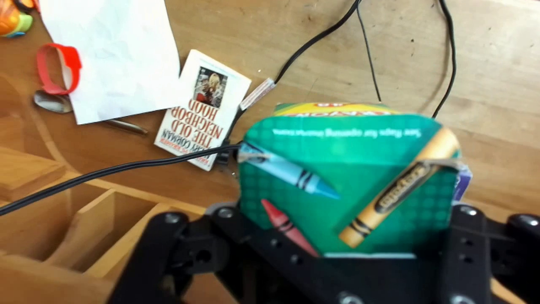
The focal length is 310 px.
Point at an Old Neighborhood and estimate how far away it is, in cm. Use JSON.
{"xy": [204, 112], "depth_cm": 51.4}
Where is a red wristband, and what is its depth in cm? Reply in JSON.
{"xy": [73, 63], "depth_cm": 51.3}
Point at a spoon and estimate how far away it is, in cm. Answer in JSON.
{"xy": [51, 101], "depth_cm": 54.7}
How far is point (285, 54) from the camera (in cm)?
48.6
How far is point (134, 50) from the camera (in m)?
0.507
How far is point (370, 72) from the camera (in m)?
0.478
